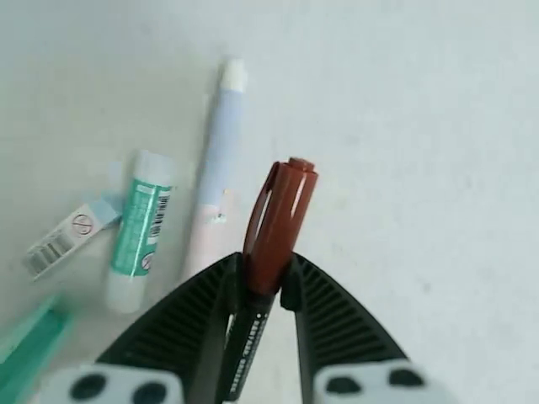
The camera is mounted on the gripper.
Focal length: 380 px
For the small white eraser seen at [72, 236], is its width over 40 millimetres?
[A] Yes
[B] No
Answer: [B]
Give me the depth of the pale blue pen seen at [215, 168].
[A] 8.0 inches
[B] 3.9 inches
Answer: [A]
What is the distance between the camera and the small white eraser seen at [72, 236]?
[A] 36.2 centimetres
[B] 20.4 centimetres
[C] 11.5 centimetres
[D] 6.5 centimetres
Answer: [B]
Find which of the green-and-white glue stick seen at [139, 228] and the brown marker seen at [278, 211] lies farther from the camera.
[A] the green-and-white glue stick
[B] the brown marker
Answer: [A]
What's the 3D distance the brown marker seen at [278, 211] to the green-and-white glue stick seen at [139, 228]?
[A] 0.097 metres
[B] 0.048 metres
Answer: [A]
